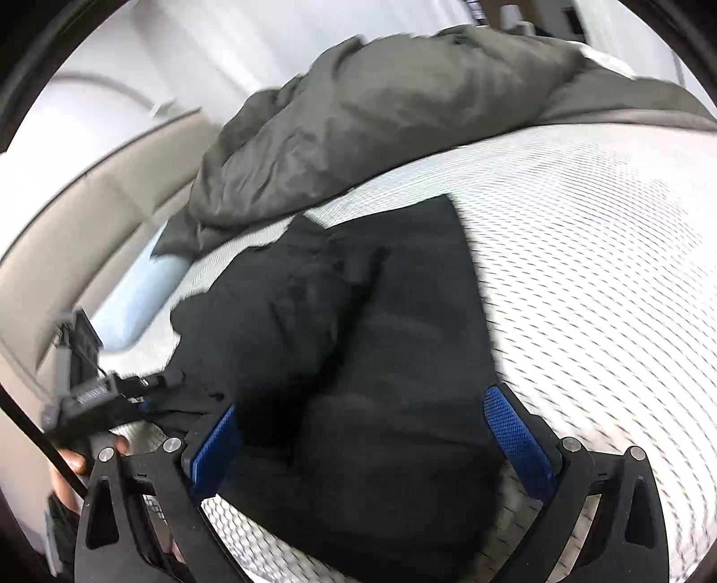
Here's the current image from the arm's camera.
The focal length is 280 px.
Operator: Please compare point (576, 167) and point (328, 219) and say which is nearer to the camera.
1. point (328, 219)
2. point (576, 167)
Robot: 2.
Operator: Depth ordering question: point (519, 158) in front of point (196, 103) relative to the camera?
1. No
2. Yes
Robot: 2.
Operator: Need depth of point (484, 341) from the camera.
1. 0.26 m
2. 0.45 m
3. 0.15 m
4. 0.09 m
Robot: 3.
